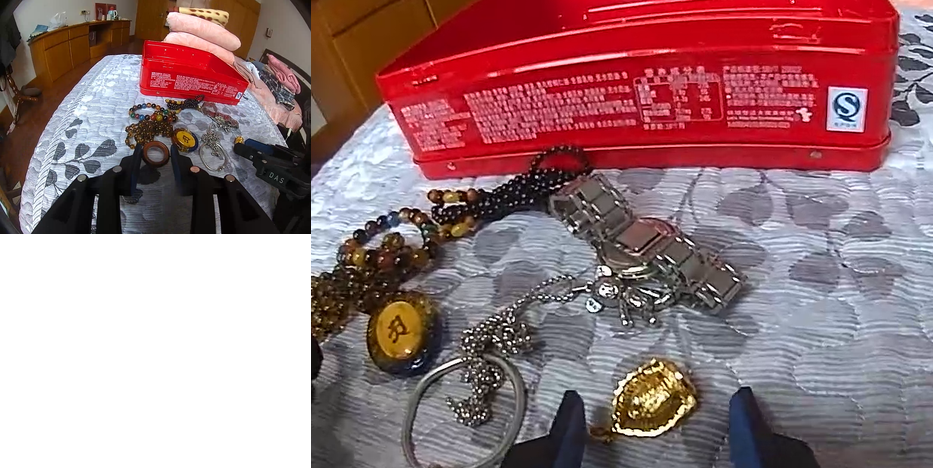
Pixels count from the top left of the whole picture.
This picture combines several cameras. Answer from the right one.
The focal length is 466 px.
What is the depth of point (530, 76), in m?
0.177
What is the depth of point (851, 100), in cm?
15.8
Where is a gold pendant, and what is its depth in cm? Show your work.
Position in the image: (652, 398)
Edges: (595, 438), (689, 376)
Size in the image = √((689 − 595)² + (438 − 376)²) = 113 px
True size ≈ 3.3 cm
Depth = focal length × true size ÷ size in the image = 466 × 3.3 ÷ 113 = 13.6 cm
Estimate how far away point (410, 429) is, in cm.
13.7
